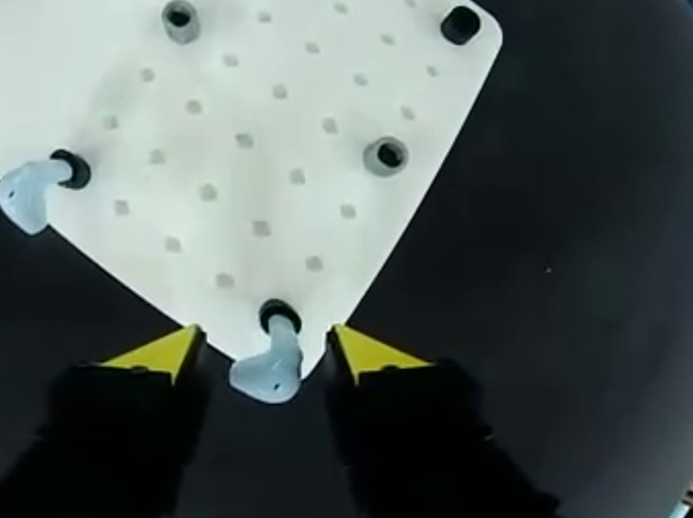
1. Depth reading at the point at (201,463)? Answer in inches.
5.5
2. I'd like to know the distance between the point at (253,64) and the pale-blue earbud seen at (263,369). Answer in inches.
3.7
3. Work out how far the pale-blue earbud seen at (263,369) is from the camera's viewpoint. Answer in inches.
4.1
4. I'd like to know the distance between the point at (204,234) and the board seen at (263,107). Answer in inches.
1.8
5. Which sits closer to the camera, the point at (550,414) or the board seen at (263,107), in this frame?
board seen at (263,107)
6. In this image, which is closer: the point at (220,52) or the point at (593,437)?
point at (220,52)
